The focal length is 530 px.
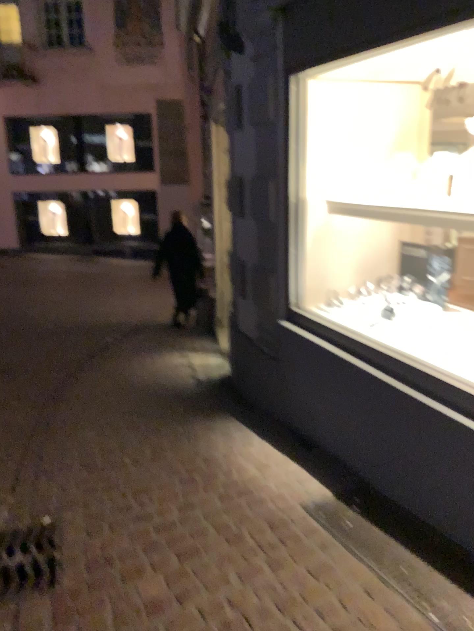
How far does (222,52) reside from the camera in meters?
3.49

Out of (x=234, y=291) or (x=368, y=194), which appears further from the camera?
(x=234, y=291)

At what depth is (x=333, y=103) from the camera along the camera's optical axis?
2.94 metres

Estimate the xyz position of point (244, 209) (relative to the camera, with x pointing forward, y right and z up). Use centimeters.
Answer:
(328, 5, 61)

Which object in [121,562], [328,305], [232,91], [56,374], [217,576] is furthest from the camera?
[56,374]

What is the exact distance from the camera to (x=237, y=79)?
10.5 feet

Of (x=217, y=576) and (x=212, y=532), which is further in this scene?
(x=212, y=532)

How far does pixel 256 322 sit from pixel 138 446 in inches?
41.2

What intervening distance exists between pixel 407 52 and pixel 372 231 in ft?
3.53

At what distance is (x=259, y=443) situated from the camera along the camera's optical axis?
9.49ft

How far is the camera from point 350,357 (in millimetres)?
2477

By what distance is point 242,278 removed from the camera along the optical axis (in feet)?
11.5

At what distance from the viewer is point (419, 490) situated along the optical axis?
2.10 metres

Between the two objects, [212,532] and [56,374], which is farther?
[56,374]

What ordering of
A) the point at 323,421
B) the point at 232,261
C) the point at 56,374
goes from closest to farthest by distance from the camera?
the point at 323,421 → the point at 232,261 → the point at 56,374

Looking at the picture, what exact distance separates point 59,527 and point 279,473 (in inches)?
39.7

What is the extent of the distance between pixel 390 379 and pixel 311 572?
2.67 feet

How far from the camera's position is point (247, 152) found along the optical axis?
3.16 meters

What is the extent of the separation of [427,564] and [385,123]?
2.33 meters

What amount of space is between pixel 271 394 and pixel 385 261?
1.10 metres

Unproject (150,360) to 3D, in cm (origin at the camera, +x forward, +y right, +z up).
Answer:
(470, -76, -46)

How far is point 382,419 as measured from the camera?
7.40ft

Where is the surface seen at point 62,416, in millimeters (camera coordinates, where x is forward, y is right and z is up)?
(3424, -1126, -699)
